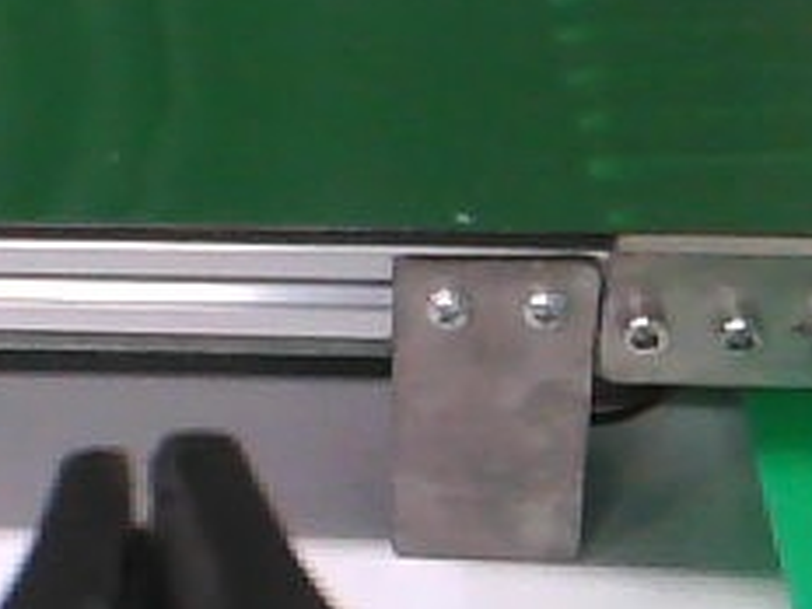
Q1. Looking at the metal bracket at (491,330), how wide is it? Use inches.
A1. roughly 1.3 in

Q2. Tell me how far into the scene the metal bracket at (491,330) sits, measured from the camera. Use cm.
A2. roughly 28.7 cm

